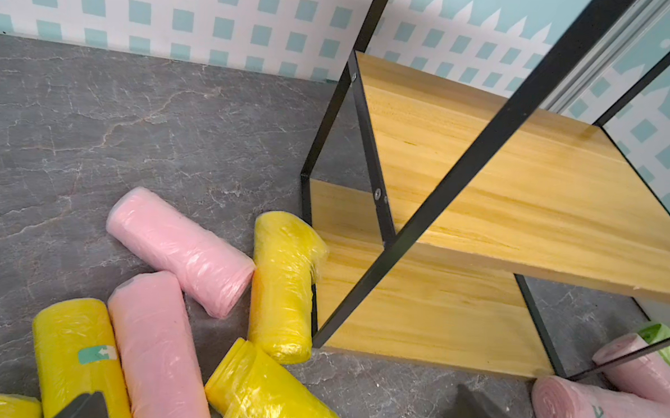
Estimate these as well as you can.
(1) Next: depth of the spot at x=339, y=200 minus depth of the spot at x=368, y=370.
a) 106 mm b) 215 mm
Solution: a
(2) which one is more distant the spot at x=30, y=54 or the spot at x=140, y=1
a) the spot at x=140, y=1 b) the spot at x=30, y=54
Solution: a
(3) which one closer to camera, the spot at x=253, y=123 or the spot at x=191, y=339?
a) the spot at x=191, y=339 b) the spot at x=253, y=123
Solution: a
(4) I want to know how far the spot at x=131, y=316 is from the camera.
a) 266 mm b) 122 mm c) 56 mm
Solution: a
